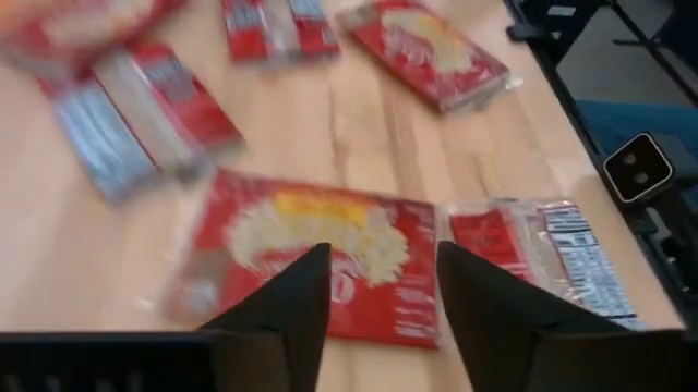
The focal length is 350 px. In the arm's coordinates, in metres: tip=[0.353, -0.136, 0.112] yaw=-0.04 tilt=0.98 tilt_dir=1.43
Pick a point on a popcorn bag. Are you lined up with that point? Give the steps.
Popcorn bag: at (267, 218)
Spot straight below the gripper: (338, 351)
Error right in the picture: about -0.054 m
Error up in the picture: about 0.087 m
Picture right, in the arm's axes = (cos(yaw), sin(yaw)) = (cos(-0.04), sin(-0.04)) = (0.999, -0.040)
Picture up, in the arm's axes = (-sin(yaw), cos(yaw)) = (0.040, 0.999)
Move = error right * picture right + error up * picture up = -0.054 * (0.999, -0.040) + 0.087 * (0.040, 0.999) = (-0.050, 0.089) m
New position = tip + move = (0.353, -0.136) + (-0.050, 0.089) = (0.303, -0.047) m
Distance to move = sqrt((-0.050)^2 + 0.089^2) = 0.102 m
Lined up (within 0.02 m)? 0.102 >= 0.02, so no
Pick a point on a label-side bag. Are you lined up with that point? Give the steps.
Label-side bag: at (51, 45)
Spot straight below the gripper: (338, 351)
Error right in the picture: about -0.253 m
Error up in the picture: about 0.231 m
Picture right, in the arm's axes = (cos(yaw), sin(yaw)) = (cos(-0.04), sin(-0.04)) = (0.999, -0.040)
Picture up, in the arm's axes = (-sin(yaw), cos(yaw)) = (0.040, 0.999)
Move = error right * picture right + error up * picture up = -0.253 * (0.999, -0.040) + 0.231 * (0.040, 0.999) = (-0.244, 0.241) m
New position = tip + move = (0.353, -0.136) + (-0.244, 0.241) = (0.109, 0.105) m
Distance to move = sqrt((-0.244)^2 + 0.241^2) = 0.343 m
Lined up (within 0.02 m)? 0.343 >= 0.02, so no
